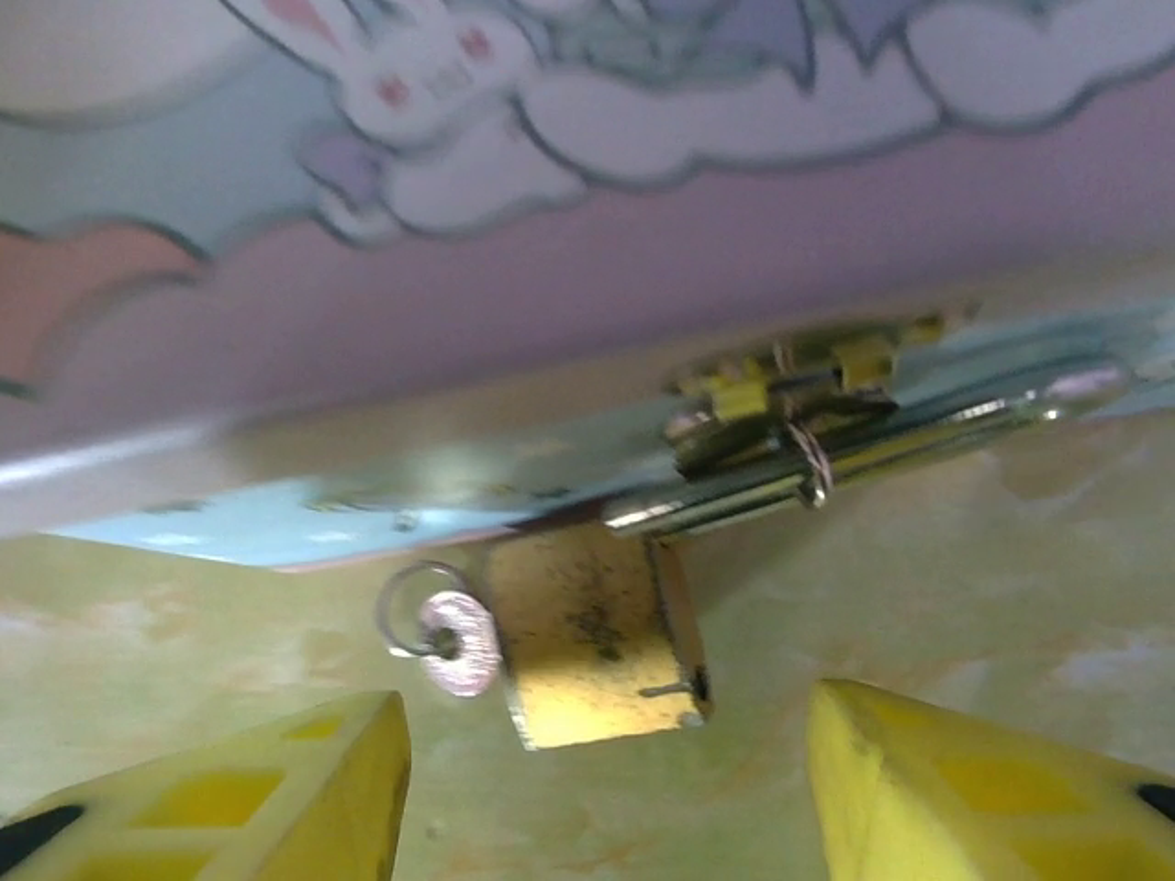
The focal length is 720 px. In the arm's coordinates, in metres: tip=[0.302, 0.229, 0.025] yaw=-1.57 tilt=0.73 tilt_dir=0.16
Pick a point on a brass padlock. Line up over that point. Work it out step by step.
Brass padlock: pixel (597, 634)
Where the gripper would land: (606, 721)
Offset right in the picture: about -0.001 m
Offset up in the picture: about 0.011 m
Picture right, in the arm's axes = (cos(yaw), sin(yaw)) = (cos(-1.57), sin(-1.57)) = (0.001, -1.000)
Picture up, in the arm's axes = (-sin(yaw), cos(yaw)) = (1.000, 0.001)
Move = offset right * picture right + offset up * picture up = -0.001 * (0.001, -1.000) + 0.011 * (1.000, 0.001) = (0.011, 0.001) m
Goal = tip + move = (0.302, 0.229) + (0.011, 0.001) = (0.313, 0.230) m
Distance to move = sqrt(0.011^2 + 0.001^2) = 0.011 m
Lined up to begin with (within 0.02 m)? 0.011 < 0.02, so yes
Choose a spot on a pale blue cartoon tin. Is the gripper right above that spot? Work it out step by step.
Pale blue cartoon tin: pixel (551, 274)
Where the gripper would land: (606, 721)
Offset right in the picture: about 0.005 m (measured in the arm's xy plane; from this camera angle, the point appears left of the landing spot)
Offset up in the picture: about 0.032 m
Picture right, in the arm's axes = (cos(yaw), sin(yaw)) = (cos(-1.57), sin(-1.57)) = (0.001, -1.000)
Picture up, in the arm's axes = (-sin(yaw), cos(yaw)) = (1.000, 0.001)
Move = offset right * picture right + offset up * picture up = 0.005 * (0.001, -1.000) + 0.032 * (1.000, 0.001) = (0.032, -0.005) m
Goal = tip + move = (0.302, 0.229) + (0.032, -0.005) = (0.334, 0.224) m
Distance to move = sqrt(0.032^2 + (-0.005)^2) = 0.032 m
Lined up (within 0.02 m)? 0.032 >= 0.02, so no
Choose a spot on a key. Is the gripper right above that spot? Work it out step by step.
Key: pixel (459, 643)
Where the gripper would land: (606, 721)
Offset right in the picture: about -0.025 m
Offset up in the picture: about 0.011 m
Picture right, in the arm's axes = (cos(yaw), sin(yaw)) = (cos(-1.57), sin(-1.57)) = (0.001, -1.000)
Picture up, in the arm's axes = (-sin(yaw), cos(yaw)) = (1.000, 0.001)
Move = offset right * picture right + offset up * picture up = -0.025 * (0.001, -1.000) + 0.011 * (1.000, 0.001) = (0.011, 0.025) m
Goal = tip + move = (0.302, 0.229) + (0.011, 0.025) = (0.313, 0.254) m
Distance to move = sqrt(0.011^2 + 0.025^2) = 0.027 m
Lined up (within 0.02 m)? 0.027 >= 0.02, so no
